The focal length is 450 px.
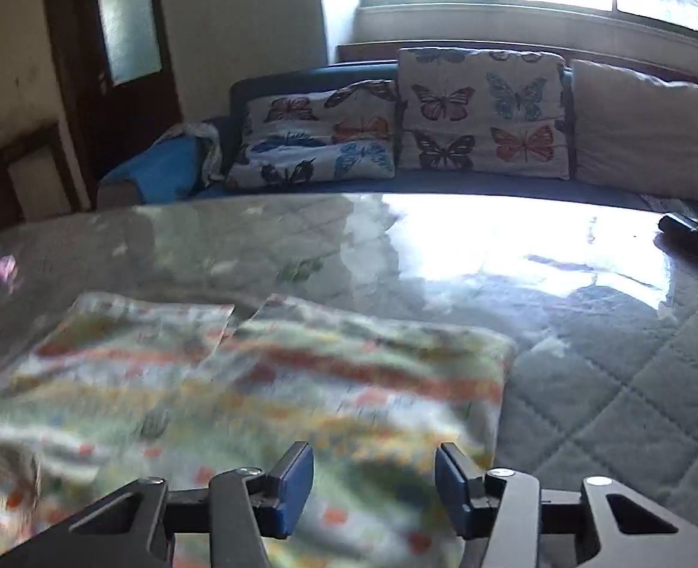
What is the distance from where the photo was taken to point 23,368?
247 mm

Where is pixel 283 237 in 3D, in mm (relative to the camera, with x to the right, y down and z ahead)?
(-54, -39, 365)

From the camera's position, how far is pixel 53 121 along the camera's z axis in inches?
82.64

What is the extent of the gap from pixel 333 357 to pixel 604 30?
99.08 inches

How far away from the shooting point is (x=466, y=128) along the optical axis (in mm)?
1454

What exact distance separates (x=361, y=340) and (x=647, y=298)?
204 millimetres

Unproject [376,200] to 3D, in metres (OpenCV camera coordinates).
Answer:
(0.026, -0.079, 0.418)

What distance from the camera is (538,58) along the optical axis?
4.394 feet

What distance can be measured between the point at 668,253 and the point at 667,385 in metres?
0.181

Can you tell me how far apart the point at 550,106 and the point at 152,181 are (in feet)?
4.570

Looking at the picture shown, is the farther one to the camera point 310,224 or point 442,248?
point 310,224

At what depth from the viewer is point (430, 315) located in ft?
0.852

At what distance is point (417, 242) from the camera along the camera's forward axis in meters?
0.339

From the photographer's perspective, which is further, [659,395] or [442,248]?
[442,248]

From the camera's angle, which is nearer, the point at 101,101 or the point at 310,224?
the point at 310,224

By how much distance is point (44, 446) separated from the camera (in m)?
0.187

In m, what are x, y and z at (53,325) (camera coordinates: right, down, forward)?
(-0.227, 0.024, 0.287)

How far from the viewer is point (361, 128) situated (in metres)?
1.580

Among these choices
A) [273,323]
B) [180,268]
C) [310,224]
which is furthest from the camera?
[310,224]

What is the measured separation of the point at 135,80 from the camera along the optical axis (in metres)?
2.103

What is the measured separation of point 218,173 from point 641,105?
1549 millimetres

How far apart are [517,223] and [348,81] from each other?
4.724 feet

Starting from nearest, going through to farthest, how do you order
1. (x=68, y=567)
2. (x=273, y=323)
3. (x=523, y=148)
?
(x=68, y=567) < (x=273, y=323) < (x=523, y=148)
